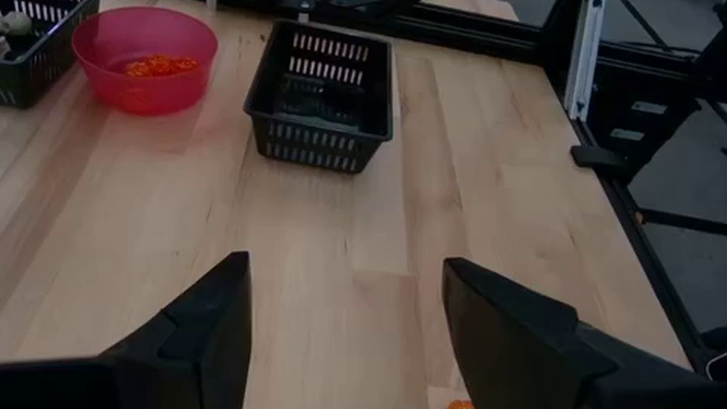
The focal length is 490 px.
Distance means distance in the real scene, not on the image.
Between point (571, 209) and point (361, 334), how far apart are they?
24.0cm

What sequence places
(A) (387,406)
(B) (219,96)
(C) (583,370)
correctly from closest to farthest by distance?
(C) (583,370)
(A) (387,406)
(B) (219,96)

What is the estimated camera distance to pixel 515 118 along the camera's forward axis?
0.53m

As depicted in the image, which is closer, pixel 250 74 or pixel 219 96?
pixel 219 96

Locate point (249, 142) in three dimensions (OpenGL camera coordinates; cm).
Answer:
(-9.8, 5.3, -40.8)

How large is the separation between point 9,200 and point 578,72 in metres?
0.56

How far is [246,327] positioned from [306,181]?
0.984ft

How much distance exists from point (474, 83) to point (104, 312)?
0.45 metres

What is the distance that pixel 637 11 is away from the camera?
2.83 m

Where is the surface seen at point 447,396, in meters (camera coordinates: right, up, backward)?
(0.050, -0.114, -0.296)

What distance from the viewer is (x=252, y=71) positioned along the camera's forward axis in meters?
0.48

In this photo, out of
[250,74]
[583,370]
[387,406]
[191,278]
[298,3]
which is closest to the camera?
[583,370]

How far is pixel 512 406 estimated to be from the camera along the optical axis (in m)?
0.08

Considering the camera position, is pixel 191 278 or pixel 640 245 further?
pixel 640 245

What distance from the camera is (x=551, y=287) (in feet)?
1.23

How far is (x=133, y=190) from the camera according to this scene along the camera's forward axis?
0.34 m

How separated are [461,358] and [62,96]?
420 mm

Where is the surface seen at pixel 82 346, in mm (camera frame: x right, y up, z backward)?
(-157, -80, -261)

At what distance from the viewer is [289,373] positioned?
0.921 ft

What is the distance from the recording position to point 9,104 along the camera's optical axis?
0.36 metres

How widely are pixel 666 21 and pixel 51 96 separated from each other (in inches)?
127.23

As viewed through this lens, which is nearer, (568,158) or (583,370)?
(583,370)

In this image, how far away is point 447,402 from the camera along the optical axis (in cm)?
29.2
